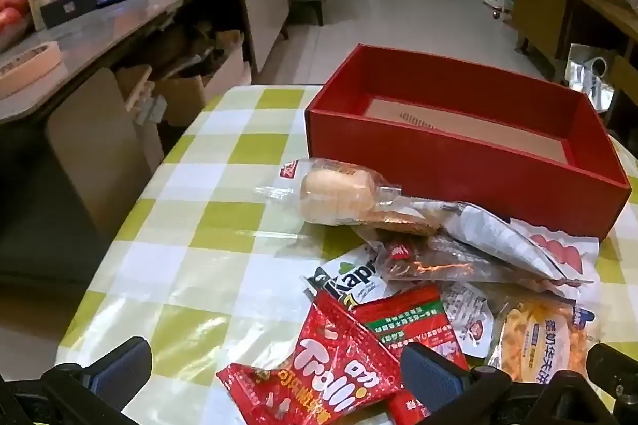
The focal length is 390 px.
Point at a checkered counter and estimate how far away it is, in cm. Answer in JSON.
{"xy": [187, 237], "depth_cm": 33.4}
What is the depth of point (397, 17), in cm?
146.5
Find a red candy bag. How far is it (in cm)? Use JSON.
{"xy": [317, 384], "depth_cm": 22.3}
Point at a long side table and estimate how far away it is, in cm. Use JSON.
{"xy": [134, 25], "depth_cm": 36.9}
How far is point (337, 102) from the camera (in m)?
0.368
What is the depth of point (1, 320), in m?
0.625
